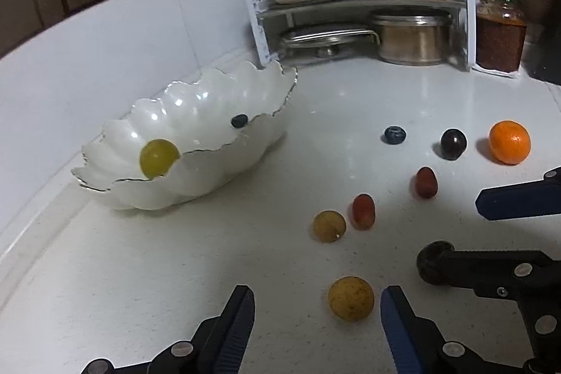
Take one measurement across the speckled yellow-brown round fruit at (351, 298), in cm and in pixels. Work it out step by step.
True span ≈ 2.6 cm
Edge pixels: (351, 276), (351, 321)
Span in pixels = 321 - 276 = 45 px
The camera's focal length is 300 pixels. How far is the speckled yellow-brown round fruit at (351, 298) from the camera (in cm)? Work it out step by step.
Distance = focal length × true span / span in pixels = 300 × 2.6 / 45 = 17.3 cm
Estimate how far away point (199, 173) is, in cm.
23.1
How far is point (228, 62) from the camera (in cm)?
52.5
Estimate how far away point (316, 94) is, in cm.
43.0
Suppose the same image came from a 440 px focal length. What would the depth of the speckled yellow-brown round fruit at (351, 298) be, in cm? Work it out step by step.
Distance = focal length × true span / span in pixels = 440 × 2.6 / 45 = 25.4 cm
